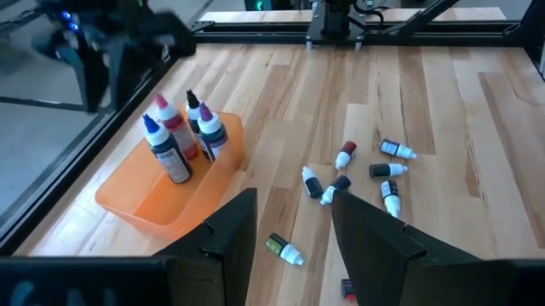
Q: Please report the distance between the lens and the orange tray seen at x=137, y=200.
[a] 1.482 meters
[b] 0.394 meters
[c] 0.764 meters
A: b
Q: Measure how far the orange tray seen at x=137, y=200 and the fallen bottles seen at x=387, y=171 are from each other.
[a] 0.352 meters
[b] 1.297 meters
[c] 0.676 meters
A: a
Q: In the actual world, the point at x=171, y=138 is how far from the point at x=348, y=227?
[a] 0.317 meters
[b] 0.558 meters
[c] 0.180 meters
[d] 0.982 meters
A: a
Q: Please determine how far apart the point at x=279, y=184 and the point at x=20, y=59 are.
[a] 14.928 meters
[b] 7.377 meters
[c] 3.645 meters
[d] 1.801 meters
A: c
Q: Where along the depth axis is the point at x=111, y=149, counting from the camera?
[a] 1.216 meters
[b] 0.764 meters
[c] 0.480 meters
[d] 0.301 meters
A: c
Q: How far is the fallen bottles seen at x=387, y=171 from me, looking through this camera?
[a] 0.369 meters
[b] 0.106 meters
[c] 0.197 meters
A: a
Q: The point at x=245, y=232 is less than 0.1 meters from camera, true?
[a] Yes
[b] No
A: a
